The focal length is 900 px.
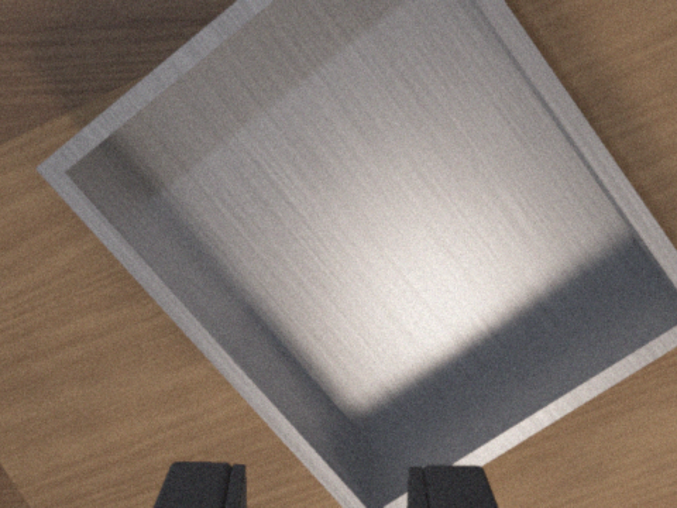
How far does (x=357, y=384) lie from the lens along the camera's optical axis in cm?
37.9

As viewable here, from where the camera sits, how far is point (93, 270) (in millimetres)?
367

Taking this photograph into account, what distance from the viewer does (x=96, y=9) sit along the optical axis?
33.1 centimetres

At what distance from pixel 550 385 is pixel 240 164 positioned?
144mm

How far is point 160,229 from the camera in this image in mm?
338

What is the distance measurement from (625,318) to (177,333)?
18.0 centimetres

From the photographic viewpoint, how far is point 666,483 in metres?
0.395

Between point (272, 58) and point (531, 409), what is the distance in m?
0.161

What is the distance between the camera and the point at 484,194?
34.8cm

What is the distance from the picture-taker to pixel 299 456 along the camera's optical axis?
33.6cm

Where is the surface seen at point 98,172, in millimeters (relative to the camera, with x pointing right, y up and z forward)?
(-86, 29, 322)

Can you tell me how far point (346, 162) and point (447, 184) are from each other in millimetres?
40

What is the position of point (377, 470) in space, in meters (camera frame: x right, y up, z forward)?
(0.016, -0.089, 0.368)

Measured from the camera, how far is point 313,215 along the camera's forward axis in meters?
0.353
